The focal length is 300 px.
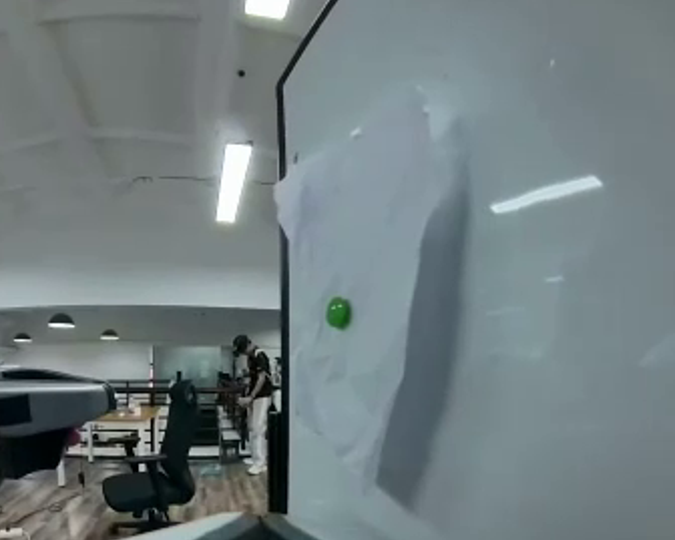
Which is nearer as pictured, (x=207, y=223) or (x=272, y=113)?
(x=272, y=113)

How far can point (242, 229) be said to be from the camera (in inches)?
193.24

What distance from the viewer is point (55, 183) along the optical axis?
3.255 metres

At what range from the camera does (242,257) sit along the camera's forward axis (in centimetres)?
489.0

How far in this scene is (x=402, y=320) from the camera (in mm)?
244

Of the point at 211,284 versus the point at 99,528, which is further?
the point at 211,284

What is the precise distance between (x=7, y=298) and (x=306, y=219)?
610.0cm

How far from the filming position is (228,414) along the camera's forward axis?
4274 millimetres

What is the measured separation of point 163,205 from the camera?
4.456m

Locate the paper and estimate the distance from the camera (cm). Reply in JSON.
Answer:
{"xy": [374, 336], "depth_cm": 27.0}

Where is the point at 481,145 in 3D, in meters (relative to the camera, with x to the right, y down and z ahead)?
(0.102, -0.091, 0.221)

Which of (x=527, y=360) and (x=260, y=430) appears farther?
(x=260, y=430)

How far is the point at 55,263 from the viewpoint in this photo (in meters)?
3.701

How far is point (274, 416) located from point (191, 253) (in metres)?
4.748

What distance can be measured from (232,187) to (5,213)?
14.208ft

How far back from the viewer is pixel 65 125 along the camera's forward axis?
2.629m

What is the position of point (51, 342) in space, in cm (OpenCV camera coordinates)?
(-547.3, 103.7, 413.7)

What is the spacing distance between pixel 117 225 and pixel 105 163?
3.802 feet
